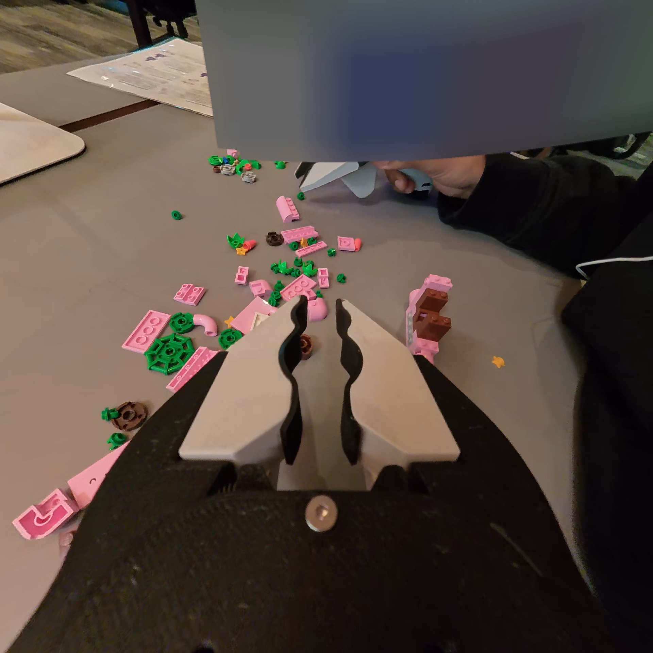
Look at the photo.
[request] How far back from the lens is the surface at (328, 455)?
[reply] The surface at (328, 455) sits about 16.2 cm away.
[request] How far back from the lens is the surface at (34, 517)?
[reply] The surface at (34, 517) sits about 12.1 cm away.
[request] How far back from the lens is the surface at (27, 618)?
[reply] The surface at (27, 618) sits about 11.0 cm away.
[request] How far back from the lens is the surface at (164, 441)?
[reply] The surface at (164, 441) sits about 6.6 cm away.
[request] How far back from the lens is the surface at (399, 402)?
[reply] The surface at (399, 402) sits about 7.7 cm away.
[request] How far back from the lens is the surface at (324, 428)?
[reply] The surface at (324, 428) sits about 17.0 cm away.
